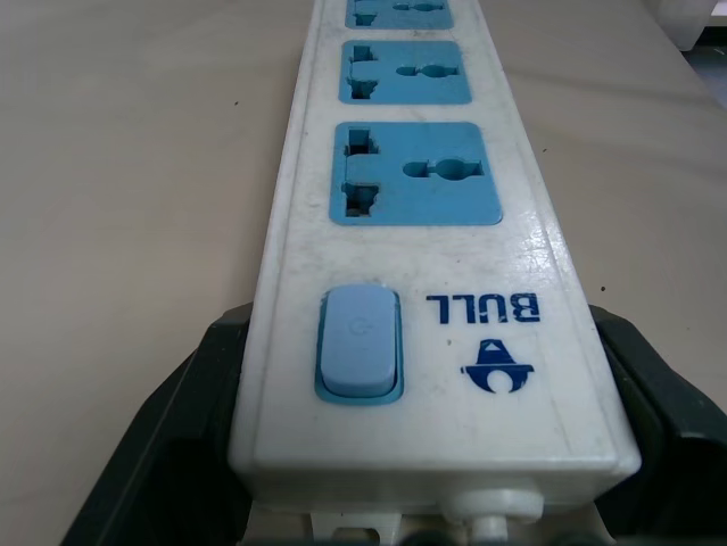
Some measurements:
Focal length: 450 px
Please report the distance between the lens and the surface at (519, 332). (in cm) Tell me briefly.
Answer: Maybe 6.8 cm.
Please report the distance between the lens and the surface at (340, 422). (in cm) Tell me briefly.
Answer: Maybe 6.1 cm.
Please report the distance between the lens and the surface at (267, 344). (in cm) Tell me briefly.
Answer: Maybe 6.7 cm.
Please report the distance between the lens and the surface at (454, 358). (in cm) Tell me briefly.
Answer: Maybe 6.6 cm.
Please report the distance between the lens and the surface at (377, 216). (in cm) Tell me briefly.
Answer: Maybe 8.2 cm.
